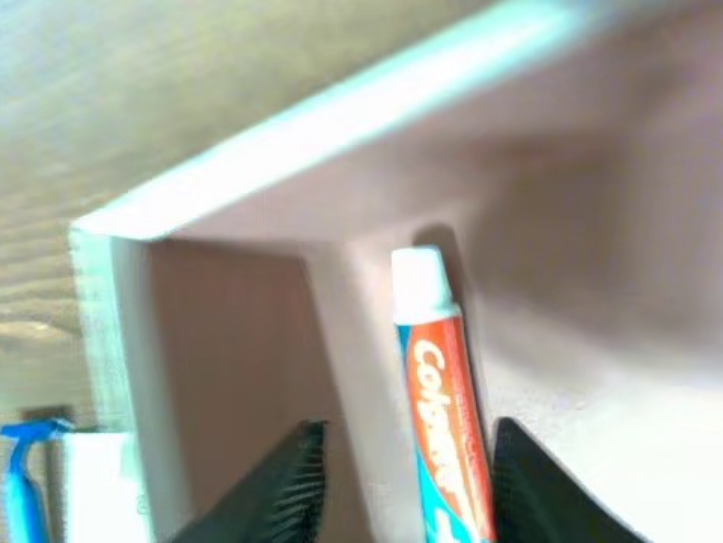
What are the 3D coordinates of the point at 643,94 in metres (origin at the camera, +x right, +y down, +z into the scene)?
(0.090, -0.056, 0.149)

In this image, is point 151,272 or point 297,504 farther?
point 151,272

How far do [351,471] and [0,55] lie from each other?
0.32m

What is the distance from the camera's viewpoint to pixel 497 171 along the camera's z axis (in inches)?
6.51

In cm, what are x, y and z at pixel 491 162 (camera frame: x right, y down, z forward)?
(4.4, -3.6, 16.1)

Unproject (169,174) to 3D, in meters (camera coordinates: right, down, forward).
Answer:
(-0.092, -0.047, 0.240)

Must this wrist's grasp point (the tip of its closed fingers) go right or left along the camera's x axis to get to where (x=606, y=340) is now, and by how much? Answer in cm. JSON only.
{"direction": "right", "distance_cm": 7.3}

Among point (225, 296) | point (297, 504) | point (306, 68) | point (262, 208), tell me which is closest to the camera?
point (297, 504)

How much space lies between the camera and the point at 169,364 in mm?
135

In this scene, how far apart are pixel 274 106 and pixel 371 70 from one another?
0.05 m

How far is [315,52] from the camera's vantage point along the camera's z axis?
0.21m

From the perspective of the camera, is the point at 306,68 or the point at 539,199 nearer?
the point at 539,199

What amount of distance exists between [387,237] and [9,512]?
236 mm

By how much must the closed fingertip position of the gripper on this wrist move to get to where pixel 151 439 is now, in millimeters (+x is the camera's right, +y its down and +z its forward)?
(-58, 8, 30)

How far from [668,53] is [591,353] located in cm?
9.9

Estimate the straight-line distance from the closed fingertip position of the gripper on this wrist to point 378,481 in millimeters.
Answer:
102

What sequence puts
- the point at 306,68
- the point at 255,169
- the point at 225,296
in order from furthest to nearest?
1. the point at 306,68
2. the point at 225,296
3. the point at 255,169

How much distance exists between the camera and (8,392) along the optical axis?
28.8cm

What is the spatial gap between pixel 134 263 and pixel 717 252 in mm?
166

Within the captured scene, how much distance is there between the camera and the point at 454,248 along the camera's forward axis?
0.17m

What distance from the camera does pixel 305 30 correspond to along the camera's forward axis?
21.0cm

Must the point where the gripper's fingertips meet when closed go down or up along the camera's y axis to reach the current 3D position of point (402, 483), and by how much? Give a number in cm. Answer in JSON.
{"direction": "down", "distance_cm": 4.5}

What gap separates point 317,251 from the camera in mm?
201

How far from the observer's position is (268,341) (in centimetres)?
17.4

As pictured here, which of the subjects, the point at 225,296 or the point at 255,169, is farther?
the point at 225,296

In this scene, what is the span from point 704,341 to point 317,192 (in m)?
0.12

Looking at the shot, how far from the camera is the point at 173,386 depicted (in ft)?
0.44
